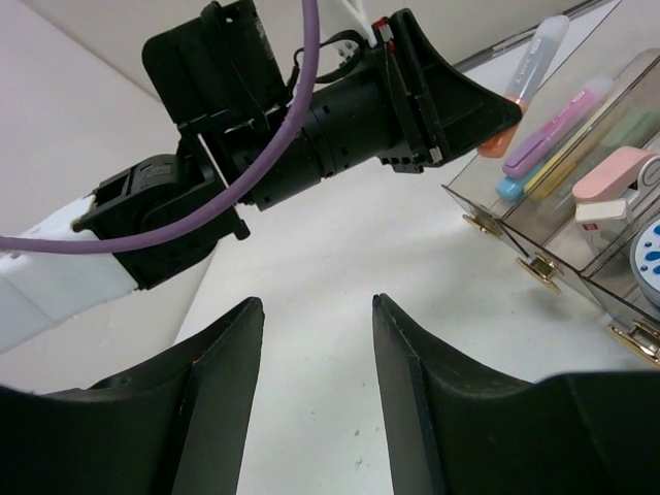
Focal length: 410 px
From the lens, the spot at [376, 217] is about 53cm away.
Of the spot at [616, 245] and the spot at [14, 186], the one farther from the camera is the spot at [14, 186].
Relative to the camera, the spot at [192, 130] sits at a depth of 22cm.
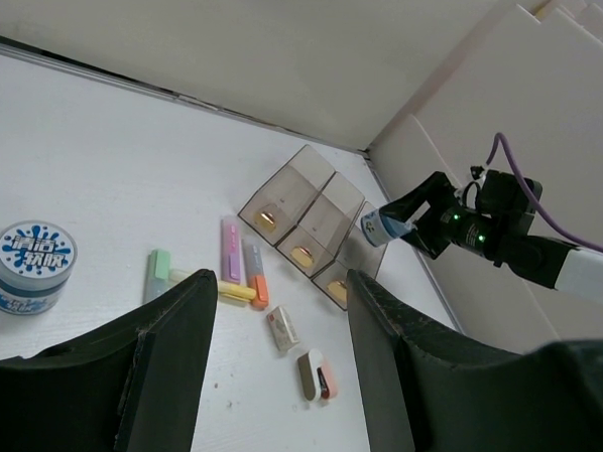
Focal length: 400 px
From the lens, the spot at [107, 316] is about 42cm away.
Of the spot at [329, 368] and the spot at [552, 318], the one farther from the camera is the spot at [552, 318].
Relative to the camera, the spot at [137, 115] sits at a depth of 63cm.
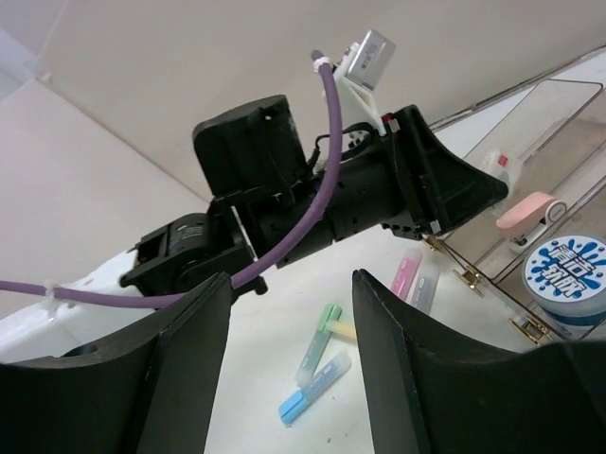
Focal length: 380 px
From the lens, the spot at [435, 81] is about 63cm away.
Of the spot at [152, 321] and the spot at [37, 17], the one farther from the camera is the spot at [37, 17].
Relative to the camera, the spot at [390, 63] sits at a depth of 63cm.
